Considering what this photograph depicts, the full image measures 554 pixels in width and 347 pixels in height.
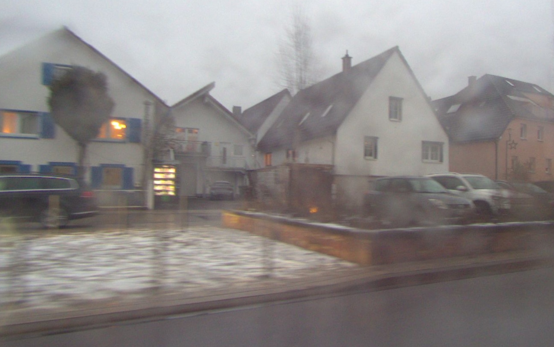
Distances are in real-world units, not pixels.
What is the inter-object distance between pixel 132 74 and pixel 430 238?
17.6 m

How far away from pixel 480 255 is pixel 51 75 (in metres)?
19.5

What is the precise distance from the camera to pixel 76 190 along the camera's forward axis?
12.0 metres

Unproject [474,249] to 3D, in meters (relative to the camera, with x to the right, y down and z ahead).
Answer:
(3.52, 1.29, 7.32)

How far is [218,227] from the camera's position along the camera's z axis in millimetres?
10862

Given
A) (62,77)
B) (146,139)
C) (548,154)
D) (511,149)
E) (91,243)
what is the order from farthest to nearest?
1. (548,154)
2. (511,149)
3. (146,139)
4. (62,77)
5. (91,243)

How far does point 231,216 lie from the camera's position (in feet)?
38.7

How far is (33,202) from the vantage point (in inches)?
456

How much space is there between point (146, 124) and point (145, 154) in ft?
4.65

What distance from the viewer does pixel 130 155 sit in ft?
68.0

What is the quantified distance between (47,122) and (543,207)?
772 inches

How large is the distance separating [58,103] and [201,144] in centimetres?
1823

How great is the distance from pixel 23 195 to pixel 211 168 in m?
25.6

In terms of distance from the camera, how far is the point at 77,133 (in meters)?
18.4

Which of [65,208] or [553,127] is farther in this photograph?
[553,127]

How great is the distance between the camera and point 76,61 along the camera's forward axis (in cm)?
1901

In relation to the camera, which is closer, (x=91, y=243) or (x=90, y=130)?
(x=91, y=243)

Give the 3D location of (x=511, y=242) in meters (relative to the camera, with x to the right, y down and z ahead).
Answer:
(4.49, 1.27, 7.83)

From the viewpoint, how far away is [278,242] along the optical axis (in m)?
8.36

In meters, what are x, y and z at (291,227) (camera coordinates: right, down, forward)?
(0.31, 1.05, 8.54)

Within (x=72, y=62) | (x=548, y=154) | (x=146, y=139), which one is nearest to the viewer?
(x=72, y=62)

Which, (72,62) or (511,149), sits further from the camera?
(511,149)

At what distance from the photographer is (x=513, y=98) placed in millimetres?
38981
